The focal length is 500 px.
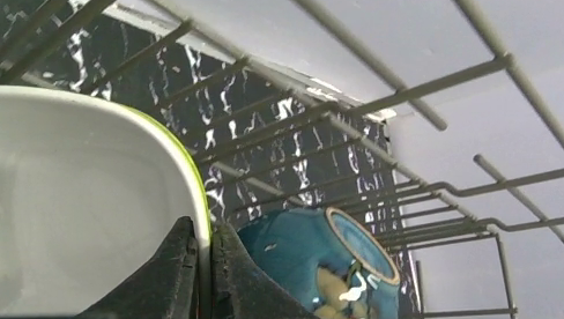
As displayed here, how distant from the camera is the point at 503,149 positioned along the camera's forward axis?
0.725 meters

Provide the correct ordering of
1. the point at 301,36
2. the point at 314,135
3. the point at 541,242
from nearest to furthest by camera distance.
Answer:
the point at 301,36
the point at 314,135
the point at 541,242

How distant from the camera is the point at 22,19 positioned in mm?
298

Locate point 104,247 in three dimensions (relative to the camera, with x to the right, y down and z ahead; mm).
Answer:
(-61, 30, 164)

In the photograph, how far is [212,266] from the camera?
0.115 metres

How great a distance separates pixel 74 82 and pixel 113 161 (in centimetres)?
19.6

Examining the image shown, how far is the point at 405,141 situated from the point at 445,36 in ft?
0.830

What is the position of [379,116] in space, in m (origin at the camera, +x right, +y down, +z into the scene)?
(0.143, -0.065, 0.781)

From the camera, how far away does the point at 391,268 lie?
1.026ft

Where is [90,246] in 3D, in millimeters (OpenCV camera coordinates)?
(-66, 30, 165)

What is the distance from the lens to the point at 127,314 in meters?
0.076

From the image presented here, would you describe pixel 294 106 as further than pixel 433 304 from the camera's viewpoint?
No

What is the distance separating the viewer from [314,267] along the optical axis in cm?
27.0

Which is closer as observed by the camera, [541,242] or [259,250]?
[259,250]

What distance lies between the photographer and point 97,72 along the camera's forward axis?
33.9 cm

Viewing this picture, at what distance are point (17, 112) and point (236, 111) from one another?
0.325 meters

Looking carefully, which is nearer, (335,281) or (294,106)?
(335,281)

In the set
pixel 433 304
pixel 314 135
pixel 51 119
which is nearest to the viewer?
pixel 51 119

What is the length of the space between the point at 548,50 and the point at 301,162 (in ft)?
1.147

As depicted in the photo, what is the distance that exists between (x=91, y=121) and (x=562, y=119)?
2.262 feet

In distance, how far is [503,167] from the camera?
2.369ft

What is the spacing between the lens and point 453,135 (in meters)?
0.765

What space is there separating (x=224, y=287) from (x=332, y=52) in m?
0.499
